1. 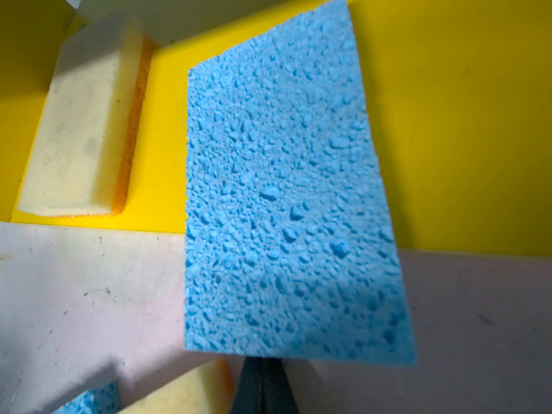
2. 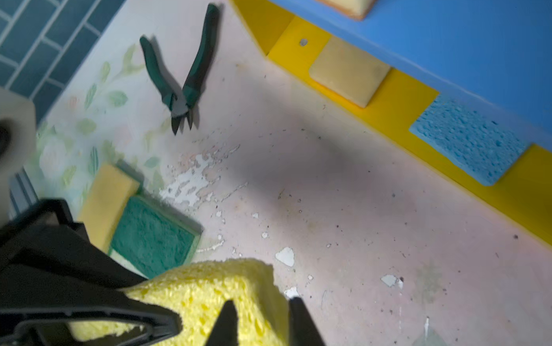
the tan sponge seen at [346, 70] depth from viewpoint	27 cm
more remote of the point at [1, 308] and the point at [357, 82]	The point at [357, 82]
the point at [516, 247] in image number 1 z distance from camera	7 cm
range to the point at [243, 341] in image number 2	11 cm
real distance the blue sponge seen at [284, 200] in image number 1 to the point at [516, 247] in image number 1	7 cm
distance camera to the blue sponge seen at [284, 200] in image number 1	8 cm
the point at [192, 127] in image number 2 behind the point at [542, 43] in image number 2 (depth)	23 cm
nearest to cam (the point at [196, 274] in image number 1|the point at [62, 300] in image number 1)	The point at [196, 274] in image number 1
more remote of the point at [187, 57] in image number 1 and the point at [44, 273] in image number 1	The point at [44, 273] in image number 1
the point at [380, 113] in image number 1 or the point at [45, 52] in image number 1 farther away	The point at [45, 52] in image number 1
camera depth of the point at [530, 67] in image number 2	13 cm
